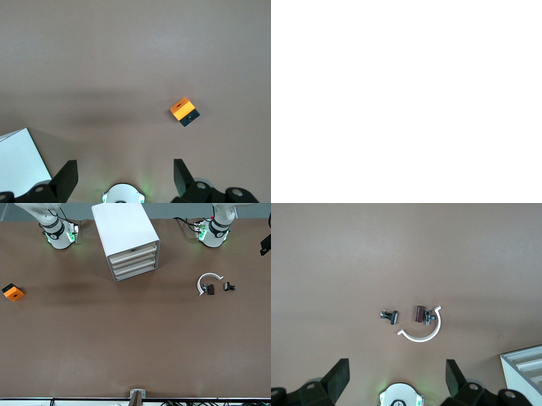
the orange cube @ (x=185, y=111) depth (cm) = 56.1
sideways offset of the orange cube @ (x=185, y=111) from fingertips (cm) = 18.0 to the right
